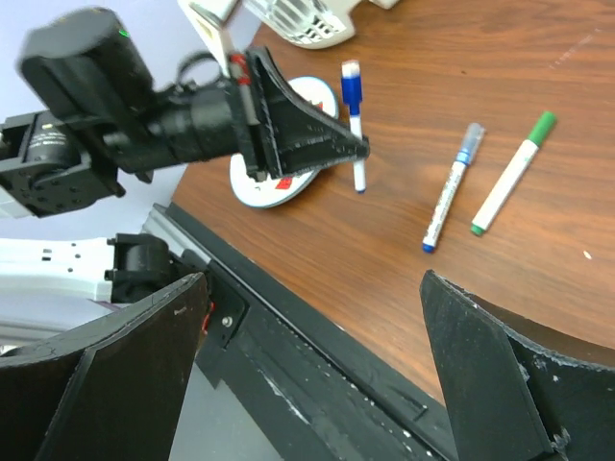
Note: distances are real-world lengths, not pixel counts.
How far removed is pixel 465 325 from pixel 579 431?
44 millimetres

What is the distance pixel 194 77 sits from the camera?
0.710m

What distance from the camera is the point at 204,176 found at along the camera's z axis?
0.688 meters

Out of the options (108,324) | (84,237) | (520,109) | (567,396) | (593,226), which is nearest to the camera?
(567,396)

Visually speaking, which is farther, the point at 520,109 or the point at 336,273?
the point at 336,273

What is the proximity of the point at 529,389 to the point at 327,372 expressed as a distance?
341 millimetres

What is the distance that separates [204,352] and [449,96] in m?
0.448

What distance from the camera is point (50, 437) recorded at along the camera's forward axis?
0.065 meters

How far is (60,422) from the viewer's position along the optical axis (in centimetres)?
6.6

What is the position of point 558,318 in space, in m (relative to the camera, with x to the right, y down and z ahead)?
(0.185, 0.062, 0.284)

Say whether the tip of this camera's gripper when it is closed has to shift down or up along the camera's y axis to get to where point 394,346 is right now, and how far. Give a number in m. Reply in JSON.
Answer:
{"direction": "down", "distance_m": 0.087}

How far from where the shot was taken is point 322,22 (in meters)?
0.512

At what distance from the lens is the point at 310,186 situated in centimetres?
50.0

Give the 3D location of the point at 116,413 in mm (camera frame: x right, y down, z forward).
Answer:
(-44, 40, 84)

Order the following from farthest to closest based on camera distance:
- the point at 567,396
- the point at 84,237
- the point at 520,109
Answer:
the point at 84,237 → the point at 520,109 → the point at 567,396

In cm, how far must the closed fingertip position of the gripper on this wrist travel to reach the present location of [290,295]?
32.1

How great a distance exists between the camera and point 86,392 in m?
0.073

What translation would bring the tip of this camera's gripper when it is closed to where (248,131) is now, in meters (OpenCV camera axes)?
(-0.049, -0.097, 0.135)

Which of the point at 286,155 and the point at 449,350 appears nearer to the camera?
the point at 449,350

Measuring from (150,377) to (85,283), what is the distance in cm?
38.5

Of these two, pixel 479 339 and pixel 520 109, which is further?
pixel 520 109

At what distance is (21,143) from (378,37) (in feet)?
1.406

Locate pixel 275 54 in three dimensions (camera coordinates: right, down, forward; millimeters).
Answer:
(-70, -321, 662)

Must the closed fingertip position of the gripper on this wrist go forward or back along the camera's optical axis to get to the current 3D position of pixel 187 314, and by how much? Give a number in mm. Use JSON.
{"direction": "back", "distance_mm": 21}

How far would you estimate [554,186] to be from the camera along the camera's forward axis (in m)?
0.314

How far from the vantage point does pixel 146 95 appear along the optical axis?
0.264m

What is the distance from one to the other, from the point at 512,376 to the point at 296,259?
0.402m
